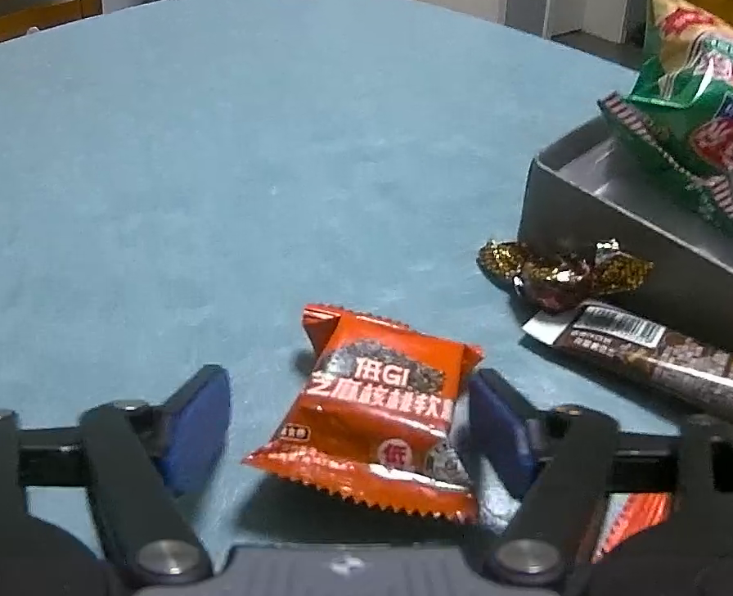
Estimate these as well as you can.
closer one? point (698, 382) / the orange packet at (375, 427) Answer: orange packet at (375, 427)
Give me the range from the camera to point (694, 386). Measure in m. Round it. Answer: 0.17
Is the tabletop at (87, 195) less than 0.2 m from the camera? (Y/N) Answer: N.
From this vantage point, how far off is point (148, 14) in m? Round it. Answer: 0.51
how far away is point (451, 322) from the camera in this shot
Measure in m. Round it. Answer: 0.21
What depth would a depth sensor at the camera report for point (658, 250) in m? Round it. Answer: 0.19
What's the depth to point (222, 187) in m? Round it. Answer: 0.27
